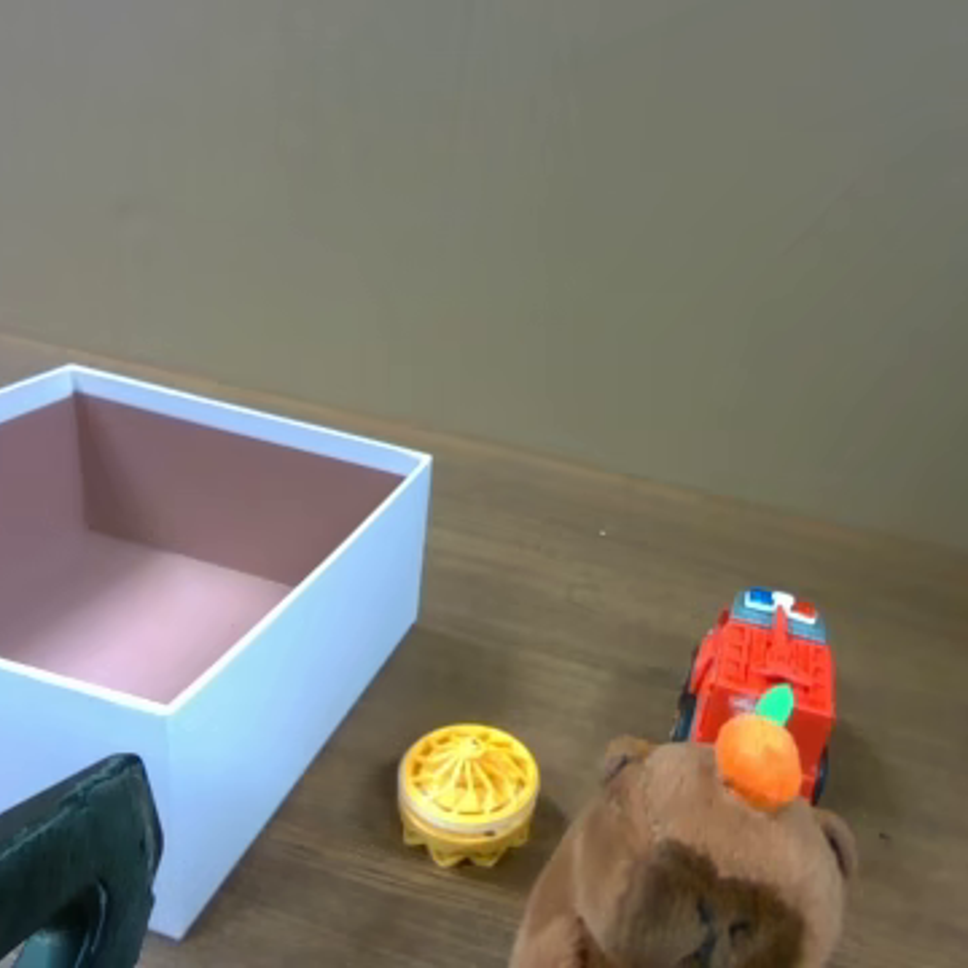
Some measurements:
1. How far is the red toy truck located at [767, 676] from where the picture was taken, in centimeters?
around 33.0 centimeters
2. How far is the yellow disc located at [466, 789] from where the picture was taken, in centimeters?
around 31.2 centimeters
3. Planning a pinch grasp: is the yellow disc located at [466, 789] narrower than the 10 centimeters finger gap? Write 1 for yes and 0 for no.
1
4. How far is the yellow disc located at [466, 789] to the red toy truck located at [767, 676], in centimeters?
around 11.9 centimeters
